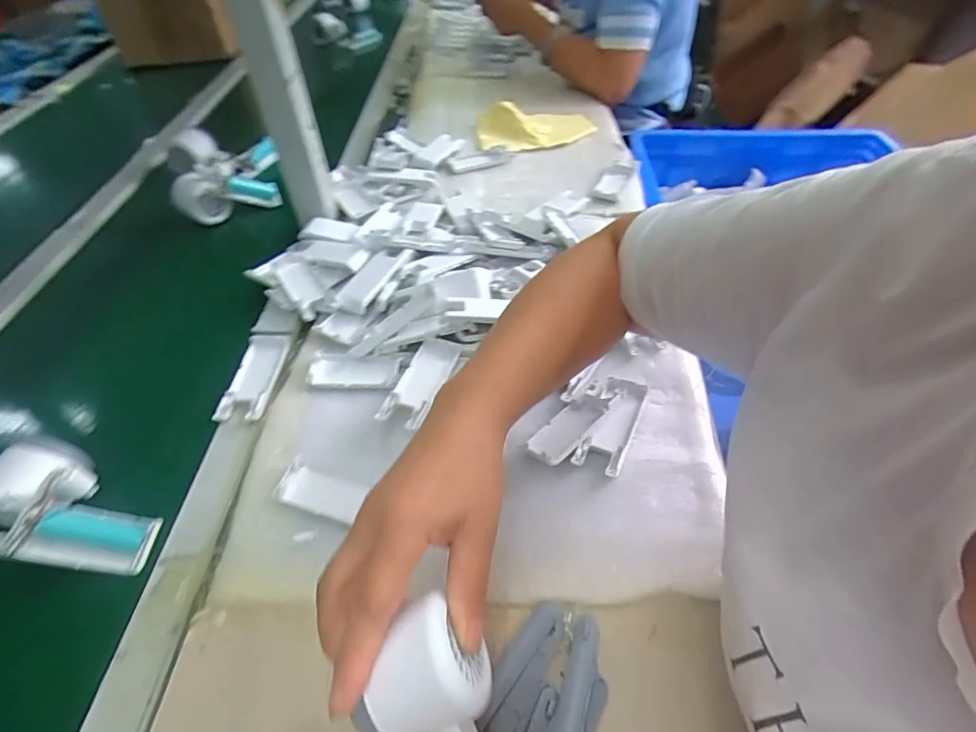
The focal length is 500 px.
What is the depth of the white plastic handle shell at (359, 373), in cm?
49.2
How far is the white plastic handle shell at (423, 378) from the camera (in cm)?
47.3
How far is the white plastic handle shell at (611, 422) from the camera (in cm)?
44.3
